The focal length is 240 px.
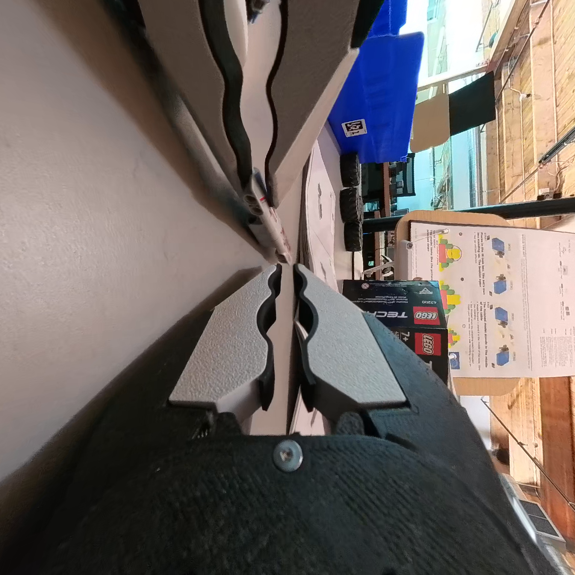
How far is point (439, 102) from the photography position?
1581 millimetres

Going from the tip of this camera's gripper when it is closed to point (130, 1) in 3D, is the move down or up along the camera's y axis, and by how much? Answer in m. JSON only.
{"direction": "up", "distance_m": 0.066}

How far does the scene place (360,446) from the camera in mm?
51

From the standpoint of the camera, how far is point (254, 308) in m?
0.096

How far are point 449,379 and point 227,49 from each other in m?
0.379

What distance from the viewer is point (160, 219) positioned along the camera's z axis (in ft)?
0.286

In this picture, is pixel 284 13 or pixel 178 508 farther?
pixel 284 13

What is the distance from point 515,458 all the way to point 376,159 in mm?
7137

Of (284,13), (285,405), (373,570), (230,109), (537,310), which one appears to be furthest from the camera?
(537,310)

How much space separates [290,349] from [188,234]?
0.129 metres

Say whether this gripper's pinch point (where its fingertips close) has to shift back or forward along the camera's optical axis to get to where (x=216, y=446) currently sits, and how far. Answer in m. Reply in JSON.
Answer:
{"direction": "back", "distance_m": 0.102}

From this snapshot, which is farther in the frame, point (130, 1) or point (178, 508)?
point (130, 1)

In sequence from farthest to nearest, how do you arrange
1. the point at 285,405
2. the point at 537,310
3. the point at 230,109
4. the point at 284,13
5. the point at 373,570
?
the point at 537,310 → the point at 285,405 → the point at 230,109 → the point at 284,13 → the point at 373,570

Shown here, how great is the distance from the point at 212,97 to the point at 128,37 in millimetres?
31

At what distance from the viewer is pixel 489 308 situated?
0.453m

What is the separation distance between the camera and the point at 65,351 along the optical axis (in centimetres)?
6.1

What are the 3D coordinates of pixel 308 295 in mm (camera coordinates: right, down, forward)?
(9, 4, 103)

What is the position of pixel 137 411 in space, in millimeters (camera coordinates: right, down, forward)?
(-38, 31, 61)

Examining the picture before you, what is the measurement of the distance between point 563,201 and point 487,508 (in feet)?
3.346

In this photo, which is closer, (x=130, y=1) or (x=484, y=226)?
(x=130, y=1)

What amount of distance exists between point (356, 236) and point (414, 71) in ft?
0.728

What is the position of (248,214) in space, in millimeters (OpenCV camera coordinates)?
(-23, -43, 141)

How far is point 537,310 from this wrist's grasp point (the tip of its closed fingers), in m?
0.573

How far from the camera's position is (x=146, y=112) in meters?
0.083

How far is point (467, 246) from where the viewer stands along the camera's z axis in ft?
1.503

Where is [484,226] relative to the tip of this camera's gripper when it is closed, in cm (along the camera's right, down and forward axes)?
(37.9, -10.3, 31.2)

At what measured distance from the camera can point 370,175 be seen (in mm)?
1789
